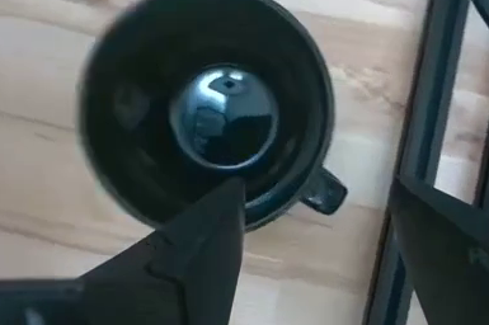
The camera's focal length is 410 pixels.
What distance is the dark frame rail near x=429, y=131 from the robot's fingertips? Measure in cm.
16.7
